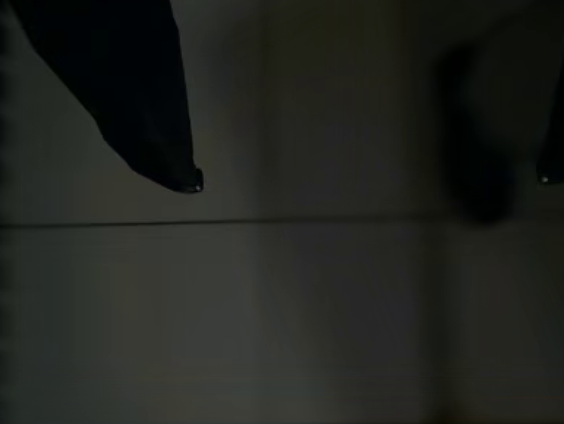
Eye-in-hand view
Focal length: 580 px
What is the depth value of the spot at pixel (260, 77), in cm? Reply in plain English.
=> From where the picture was taken, the spot at pixel (260, 77) is about 69cm away.
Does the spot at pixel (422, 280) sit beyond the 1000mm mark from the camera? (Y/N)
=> N
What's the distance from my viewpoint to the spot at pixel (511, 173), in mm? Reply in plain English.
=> The z-distance from the camera to the spot at pixel (511, 173) is 629mm.
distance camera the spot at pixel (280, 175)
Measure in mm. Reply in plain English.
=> From the lens, the spot at pixel (280, 175) is about 678mm away.
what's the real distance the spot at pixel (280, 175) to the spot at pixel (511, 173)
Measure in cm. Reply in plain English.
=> The 3D distance between the spot at pixel (280, 175) and the spot at pixel (511, 173) comes to 26cm.
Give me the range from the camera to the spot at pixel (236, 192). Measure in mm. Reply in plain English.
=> The spot at pixel (236, 192) sits 686mm from the camera.
